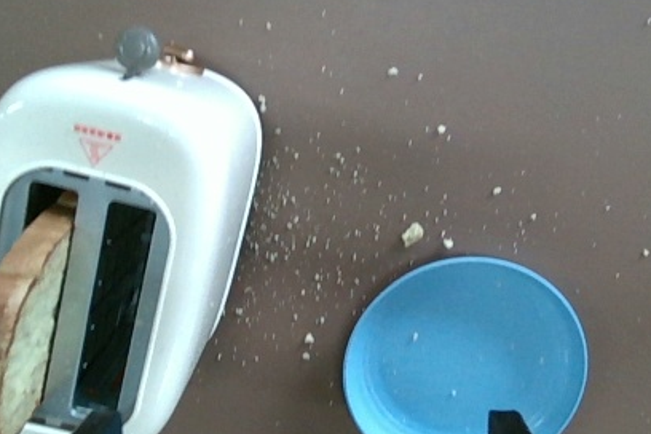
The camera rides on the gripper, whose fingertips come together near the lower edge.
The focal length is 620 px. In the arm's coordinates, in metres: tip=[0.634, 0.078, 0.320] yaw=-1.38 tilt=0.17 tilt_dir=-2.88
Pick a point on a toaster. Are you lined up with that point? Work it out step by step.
Toaster: pixel (147, 134)
Where the gripper would land: (328, 163)
Offset right in the image ≈ -0.086 m
Offset up in the image ≈ 0.052 m
Image right, in the arm's axes = (cos(yaw), sin(yaw)) = (cos(-1.38), sin(-1.38)) = (0.190, -0.982)
Image up, in the arm's axes = (-sin(yaw), cos(yaw)) = (0.982, 0.190)
Move = offset right · image right + offset up · image up = -0.086 · (0.190, -0.982) + 0.052 · (0.982, 0.190) = (0.035, 0.094) m
New position = tip + move = (0.634, 0.078) + (0.035, 0.094) = (0.669, 0.172) m
Length of the move = √(0.035² + 0.094²) = 0.100 m
Lined up (within 0.02 m)? 0.100 ≥ 0.02, so no
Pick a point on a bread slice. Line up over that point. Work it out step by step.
Bread slice: pixel (7, 343)
Where the gripper would land: (328, 163)
Offset right in the image ≈ -0.136 m
Offset up in the image ≈ -0.028 m
Image right, in the arm's axes = (cos(yaw), sin(yaw)) = (cos(-1.38), sin(-1.38)) = (0.190, -0.982)
Image up, in the arm's axes = (-sin(yaw), cos(yaw)) = (0.982, 0.190)
Move = offset right · image right + offset up · image up = -0.136 · (0.190, -0.982) + (-0.028) · (0.982, 0.190) = (-0.053, 0.128) m
New position = tip + move = (0.634, 0.078) + (-0.053, 0.128) = (0.581, 0.206) m
Length of the move = √((-0.053)² + 0.128²) = 0.139 m
Lined up before the move (within 0.02 m)? 0.139 ≥ 0.02, so no
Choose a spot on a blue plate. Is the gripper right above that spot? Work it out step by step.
Blue plate: pixel (474, 335)
Where the gripper would land: (328, 163)
Offset right in the image ≈ 0.117 m
Offset up in the image ≈ -0.146 m
Image right, in the arm's axes = (cos(yaw), sin(yaw)) = (cos(-1.38), sin(-1.38)) = (0.190, -0.982)
Image up, in the arm's axes = (-sin(yaw), cos(yaw)) = (0.982, 0.190)
Move = offset right · image right + offset up · image up = 0.117 · (0.190, -0.982) + (-0.146) · (0.982, 0.190) = (-0.121, -0.143) m
New position = tip + move = (0.634, 0.078) + (-0.121, -0.143) = (0.513, -0.065) m
Length of the move = √((-0.121)² + (-0.143)²) = 0.187 m
Lined up (within 0.02 m)? 0.187 ≥ 0.02, so no
